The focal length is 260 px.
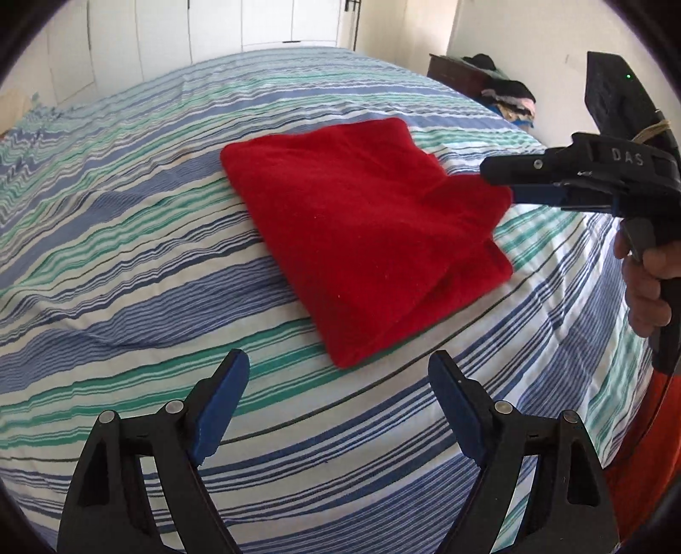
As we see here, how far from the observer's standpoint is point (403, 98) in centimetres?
45.9

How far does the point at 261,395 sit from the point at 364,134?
0.865 ft

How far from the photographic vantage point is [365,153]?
24.4 cm

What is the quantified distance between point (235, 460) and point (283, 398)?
4.8 centimetres

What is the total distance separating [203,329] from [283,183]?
13.2 centimetres

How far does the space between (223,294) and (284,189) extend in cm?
9.7

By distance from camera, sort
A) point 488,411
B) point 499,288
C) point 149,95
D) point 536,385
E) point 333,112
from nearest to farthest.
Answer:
point 488,411 < point 536,385 < point 499,288 < point 333,112 < point 149,95

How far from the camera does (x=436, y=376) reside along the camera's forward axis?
4.04 inches

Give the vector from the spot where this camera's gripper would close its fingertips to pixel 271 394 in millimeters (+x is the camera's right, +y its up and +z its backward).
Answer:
(-36, -29, -5)

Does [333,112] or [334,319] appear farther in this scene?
[333,112]

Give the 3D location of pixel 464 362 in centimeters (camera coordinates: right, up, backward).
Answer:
(8.6, -5.4, -15.5)

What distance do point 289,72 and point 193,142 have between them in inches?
18.66

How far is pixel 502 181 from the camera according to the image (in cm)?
11.8

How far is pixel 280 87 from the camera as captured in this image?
0.450 metres

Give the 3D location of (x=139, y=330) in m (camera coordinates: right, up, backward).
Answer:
(-0.148, -0.036, -0.154)

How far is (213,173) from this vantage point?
0.841 ft

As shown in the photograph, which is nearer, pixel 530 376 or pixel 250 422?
pixel 250 422

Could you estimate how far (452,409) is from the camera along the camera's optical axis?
0.273ft

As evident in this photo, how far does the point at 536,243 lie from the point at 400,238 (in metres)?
0.190

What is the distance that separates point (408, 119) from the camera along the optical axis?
0.373 metres

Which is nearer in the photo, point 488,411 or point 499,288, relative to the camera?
point 488,411

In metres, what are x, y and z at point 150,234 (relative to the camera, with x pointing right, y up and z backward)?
(-0.183, 0.047, -0.207)

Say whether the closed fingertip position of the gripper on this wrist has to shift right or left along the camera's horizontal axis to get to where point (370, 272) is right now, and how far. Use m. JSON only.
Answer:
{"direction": "right", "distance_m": 0.021}

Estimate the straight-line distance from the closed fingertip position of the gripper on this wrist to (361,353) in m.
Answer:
0.024

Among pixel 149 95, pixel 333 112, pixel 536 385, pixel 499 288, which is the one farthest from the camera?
pixel 149 95

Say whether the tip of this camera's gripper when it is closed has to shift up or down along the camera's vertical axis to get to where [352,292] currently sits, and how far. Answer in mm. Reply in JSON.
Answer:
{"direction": "up", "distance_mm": 28}

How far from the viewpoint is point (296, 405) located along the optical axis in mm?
132
